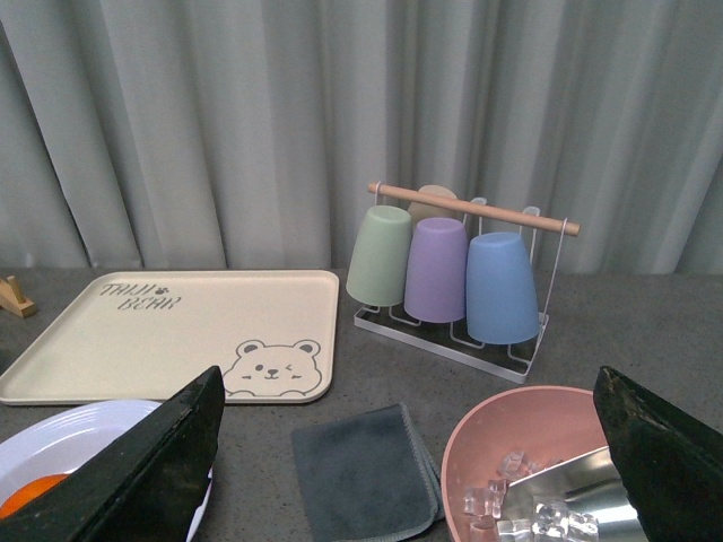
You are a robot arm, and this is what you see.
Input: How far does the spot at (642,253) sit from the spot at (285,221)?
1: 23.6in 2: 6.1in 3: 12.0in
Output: 1: 23.6in
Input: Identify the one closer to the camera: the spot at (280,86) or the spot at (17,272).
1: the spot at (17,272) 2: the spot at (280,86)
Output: 2: the spot at (280,86)
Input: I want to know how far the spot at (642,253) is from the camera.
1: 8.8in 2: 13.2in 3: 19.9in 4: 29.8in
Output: 4: 29.8in
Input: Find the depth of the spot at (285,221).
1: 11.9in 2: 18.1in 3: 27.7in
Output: 3: 27.7in
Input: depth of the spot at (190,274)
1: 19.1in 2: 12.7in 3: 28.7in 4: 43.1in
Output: 3: 28.7in
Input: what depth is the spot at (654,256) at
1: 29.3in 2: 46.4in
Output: 1: 29.3in
